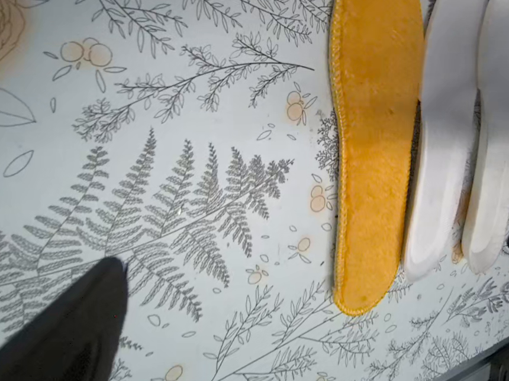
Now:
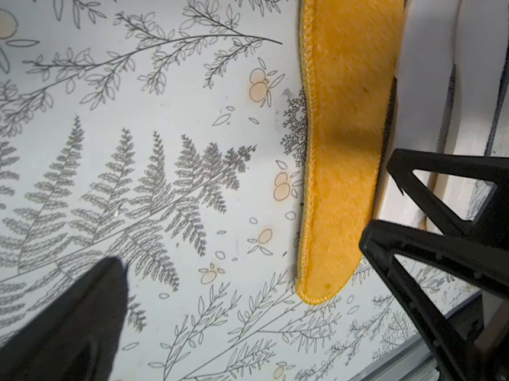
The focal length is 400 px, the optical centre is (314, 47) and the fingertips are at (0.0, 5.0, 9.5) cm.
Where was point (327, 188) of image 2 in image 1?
[359, 201]
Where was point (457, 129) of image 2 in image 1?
[486, 151]
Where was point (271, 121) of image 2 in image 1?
[307, 138]
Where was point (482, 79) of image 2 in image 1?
out of view
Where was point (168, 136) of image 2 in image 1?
[221, 148]
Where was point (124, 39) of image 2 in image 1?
[187, 66]
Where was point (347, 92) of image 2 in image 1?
[373, 113]
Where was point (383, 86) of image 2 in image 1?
[408, 108]
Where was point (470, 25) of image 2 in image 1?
[491, 52]
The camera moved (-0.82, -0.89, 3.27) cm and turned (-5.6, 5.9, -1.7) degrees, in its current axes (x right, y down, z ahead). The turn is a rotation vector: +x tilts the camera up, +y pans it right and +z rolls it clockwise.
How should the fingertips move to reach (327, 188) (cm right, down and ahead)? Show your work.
In image 1: (359, 201)
Lens distortion: small
Corrected for the turn = (359, 201) rotated by (5.6, -5.9, 1.7) degrees = (313, 157)
Disparity in y = 157 - 188 = -31 px
Pixels from centre = 157 - 47 = 110 px
Depth = (focal length * move down - pixels from centre * move ahead) / disparity = (400 * (-0.89) - 110 * 3.27) / (-31) = (-356 - 359.7) / (-31) = -715.7 / (-31) = 23.1 cm
Right of the camera: about 0.8 cm
Down from the camera: about 7.6 cm
From the fingertips = (right, down, depth) - fingertips = (0.8, 7.6, 23.1) - (0.0, 5.0, 9.5) = (0.8, 2.6, 13.6) cm
Between the fingers? no
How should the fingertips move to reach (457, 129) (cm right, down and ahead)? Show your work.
In image 1: (486, 151)
Lens distortion: small
Corrected for the turn = (486, 151) rotated by (5.6, -5.9, 1.7) degrees = (434, 111)
Disparity in x = 434 - 457 = -23 px
Pixels from centre = 434 - 314 = 120 px
Depth = (focal length * move right - pixels from centre * move ahead) / disparity = (400 * (-0.82) - 120 * 3.27) / (-23) = (-328 - 392.4) / (-23) = -720.4 / (-23) = 31.3 cm
Right of the camera: about 11.2 cm
Down from the camera: about 6.0 cm
From the fingertips = (right, down, depth) - fingertips = (11.2, 6.0, 31.3) - (0.0, 5.0, 9.5) = (11.2, 1.0, 21.8) cm
Between the fingers? no
